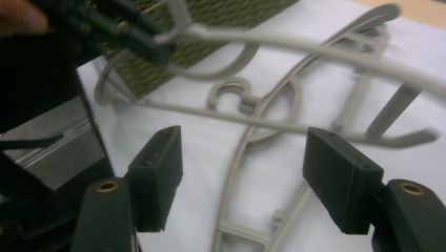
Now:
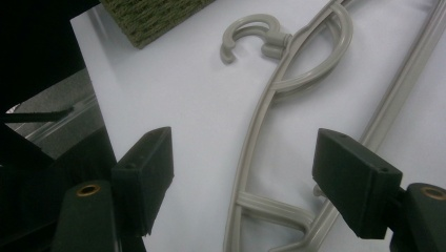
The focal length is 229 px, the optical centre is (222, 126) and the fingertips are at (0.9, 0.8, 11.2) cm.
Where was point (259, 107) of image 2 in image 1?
[235, 155]
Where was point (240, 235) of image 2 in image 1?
out of view
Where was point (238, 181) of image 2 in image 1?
[219, 211]
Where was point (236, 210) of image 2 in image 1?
[217, 234]
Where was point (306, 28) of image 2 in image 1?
[270, 93]
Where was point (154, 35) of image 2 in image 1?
[151, 87]
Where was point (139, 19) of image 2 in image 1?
[141, 76]
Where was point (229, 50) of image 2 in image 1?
[213, 106]
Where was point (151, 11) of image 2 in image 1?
[151, 70]
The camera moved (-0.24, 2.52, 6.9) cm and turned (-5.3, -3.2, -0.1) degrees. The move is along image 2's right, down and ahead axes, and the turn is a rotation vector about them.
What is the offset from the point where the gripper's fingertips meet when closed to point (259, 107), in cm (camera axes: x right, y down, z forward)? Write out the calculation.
Match in image 1: (235, 155)
Lens distortion: small
Corrected for the turn = (235, 155) rotated by (5.3, 3.2, 0.1) degrees = (248, 134)
Parallax in y = 134 − 107 = 27 px
Pixels from centre = 134 − 126 = 8 px
Depth = (focal length × move down − pixels from centre × move ahead) ÷ parallax = (229 × 2.52 − 8 × 6.9) ÷ 27 = (577.08 − 55.2) ÷ 27 = 521.88 ÷ 27 = 19.3 cm
Right of the camera = (x − centre x) × depth ÷ focal length = (259 − 222) × 19.3 ÷ 229 = 3.1 cm
Down from the camera = (y − centre y) × depth ÷ focal length = (107 − 126) × 19.3 ÷ 229 = -1.6 cm
Offset = (right, down, depth) − fingertips = (3.1, -1.6, 19.3) − (0.9, 0.8, 11.2) = (2.2, -2.4, 8.1) cm
Between the fingers? no
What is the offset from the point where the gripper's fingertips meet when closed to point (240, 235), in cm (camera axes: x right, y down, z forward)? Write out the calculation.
Match in image 1: out of view, so can't triangulate
Estimated depth ≈ 15.5 cm
Right of the camera = (x − centre x) × depth ÷ focal length = (240 − 222) × 15.5 ÷ 229 = 1.2 cm
Down from the camera = (y − centre y) × depth ÷ focal length = (235 − 126) × 15.5 ÷ 229 = 7.4 cm
Offset = (right, down, depth) − fingertips = (1.2, 7.4, 15.5) − (0.9, 0.8, 11.2) = (0.3, 6.6, 4.3) cm
Between the fingers? no
